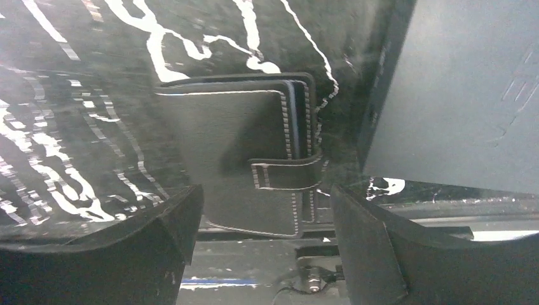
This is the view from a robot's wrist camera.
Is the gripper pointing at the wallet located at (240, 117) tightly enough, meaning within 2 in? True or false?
True.

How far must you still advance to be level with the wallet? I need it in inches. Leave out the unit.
1

